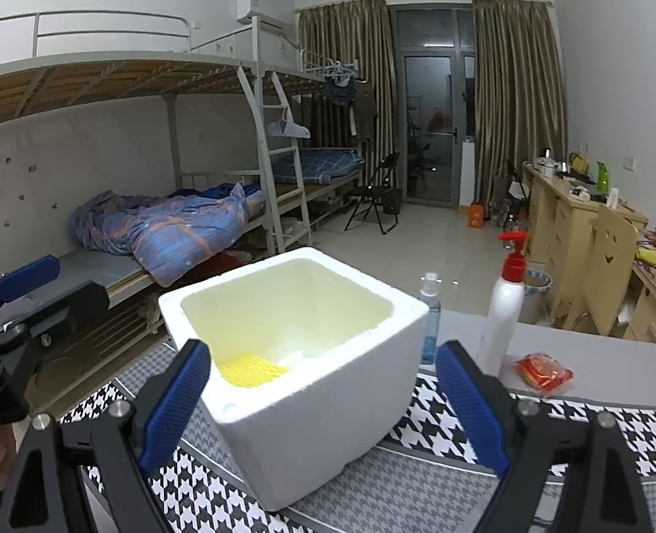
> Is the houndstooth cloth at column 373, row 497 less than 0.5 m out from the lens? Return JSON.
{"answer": true}
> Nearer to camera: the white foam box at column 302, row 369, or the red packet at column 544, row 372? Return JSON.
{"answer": "white foam box"}
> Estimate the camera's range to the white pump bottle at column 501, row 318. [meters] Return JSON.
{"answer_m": 0.30}
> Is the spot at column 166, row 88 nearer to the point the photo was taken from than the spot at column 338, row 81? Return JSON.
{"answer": true}
